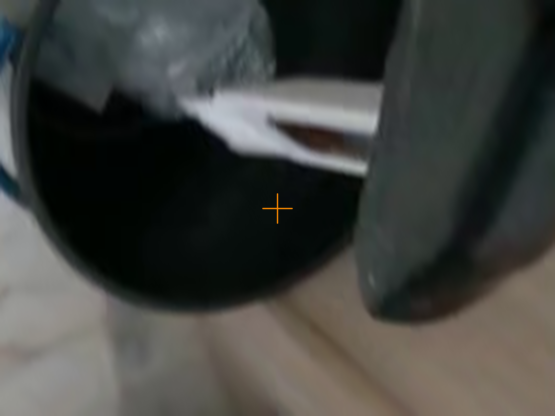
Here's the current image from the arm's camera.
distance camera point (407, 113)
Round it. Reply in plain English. I'd say 9 cm.
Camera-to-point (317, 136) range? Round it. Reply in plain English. About 41 cm.
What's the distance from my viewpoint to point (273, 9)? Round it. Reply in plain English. 70 cm, roughly.
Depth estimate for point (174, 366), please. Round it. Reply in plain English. The camera is 97 cm from point (174, 366).
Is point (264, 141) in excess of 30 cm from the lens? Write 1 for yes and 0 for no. 1
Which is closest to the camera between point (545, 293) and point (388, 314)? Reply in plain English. point (388, 314)
